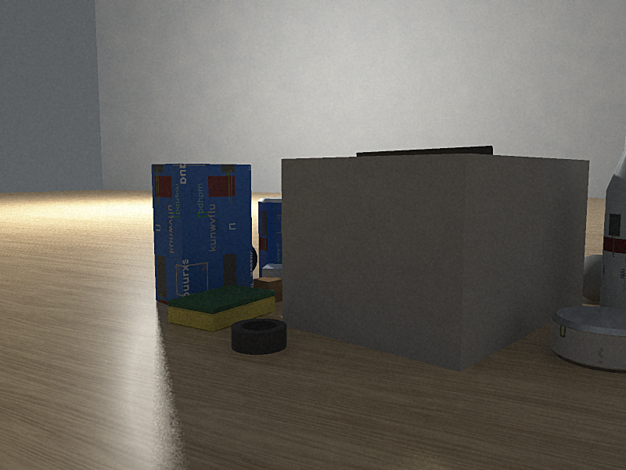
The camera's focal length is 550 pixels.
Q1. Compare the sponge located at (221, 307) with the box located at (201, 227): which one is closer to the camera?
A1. the sponge

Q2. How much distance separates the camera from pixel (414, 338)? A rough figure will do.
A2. 46 centimetres

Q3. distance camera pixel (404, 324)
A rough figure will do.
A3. 46 centimetres

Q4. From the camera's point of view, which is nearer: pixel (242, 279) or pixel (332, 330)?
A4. pixel (332, 330)

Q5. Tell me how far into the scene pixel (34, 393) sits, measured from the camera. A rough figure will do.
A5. 39 centimetres

